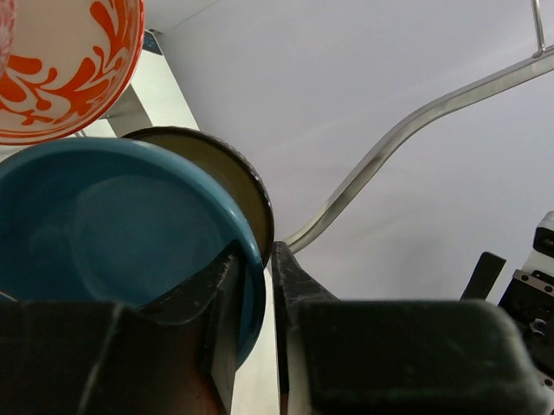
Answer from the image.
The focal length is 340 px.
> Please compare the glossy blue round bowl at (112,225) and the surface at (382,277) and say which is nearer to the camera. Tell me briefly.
The glossy blue round bowl at (112,225), I think.
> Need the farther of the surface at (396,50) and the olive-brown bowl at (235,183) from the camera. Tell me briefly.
Looks like the surface at (396,50).
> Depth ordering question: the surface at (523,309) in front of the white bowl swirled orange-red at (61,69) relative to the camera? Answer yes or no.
no
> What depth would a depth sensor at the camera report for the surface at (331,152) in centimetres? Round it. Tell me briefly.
I'd say 57cm.
